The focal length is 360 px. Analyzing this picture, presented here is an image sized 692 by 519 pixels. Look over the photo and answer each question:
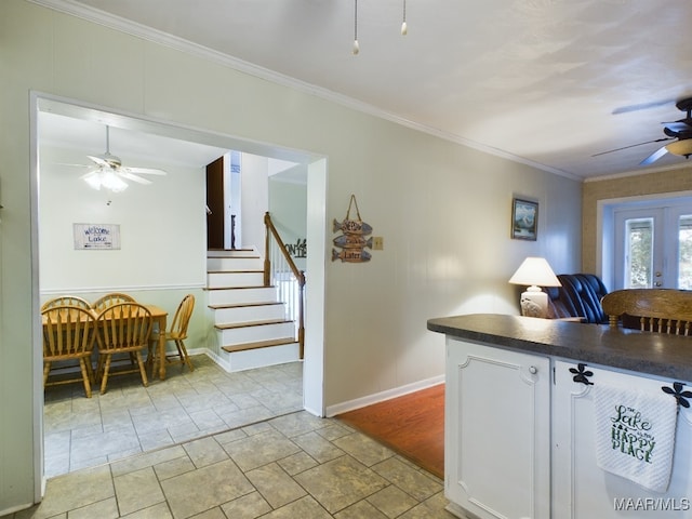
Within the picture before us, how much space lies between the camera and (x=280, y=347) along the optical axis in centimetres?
431

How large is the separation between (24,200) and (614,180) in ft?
21.9

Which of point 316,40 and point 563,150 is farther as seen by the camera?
point 563,150

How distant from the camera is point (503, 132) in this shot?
3.64 m

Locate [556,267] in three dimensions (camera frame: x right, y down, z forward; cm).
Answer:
(304, 12, 522)

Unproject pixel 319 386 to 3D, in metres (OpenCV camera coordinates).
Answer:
(-0.21, 0.99, 2.82)

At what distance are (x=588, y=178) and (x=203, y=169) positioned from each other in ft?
18.7

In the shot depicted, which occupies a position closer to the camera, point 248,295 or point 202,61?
point 202,61

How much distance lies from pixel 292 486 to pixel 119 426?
1.57 metres

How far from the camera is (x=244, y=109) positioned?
2.44 m

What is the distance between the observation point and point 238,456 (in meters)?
2.26

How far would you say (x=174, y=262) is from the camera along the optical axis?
4.63 m

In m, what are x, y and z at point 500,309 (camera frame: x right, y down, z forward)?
(1.84, 0.60, 4.32)

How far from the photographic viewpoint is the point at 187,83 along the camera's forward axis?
87.2 inches

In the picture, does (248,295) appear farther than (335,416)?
Yes

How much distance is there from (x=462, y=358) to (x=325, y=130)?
1.99 metres

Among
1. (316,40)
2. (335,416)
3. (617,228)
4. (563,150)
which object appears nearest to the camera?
(316,40)

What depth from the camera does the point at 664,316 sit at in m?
1.64

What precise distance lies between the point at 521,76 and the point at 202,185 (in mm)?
3931

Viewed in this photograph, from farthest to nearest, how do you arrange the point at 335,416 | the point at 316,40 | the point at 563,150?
the point at 563,150 → the point at 335,416 → the point at 316,40

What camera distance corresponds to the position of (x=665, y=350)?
48.5 inches

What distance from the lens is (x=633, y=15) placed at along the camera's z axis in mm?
1868

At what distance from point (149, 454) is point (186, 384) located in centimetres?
135
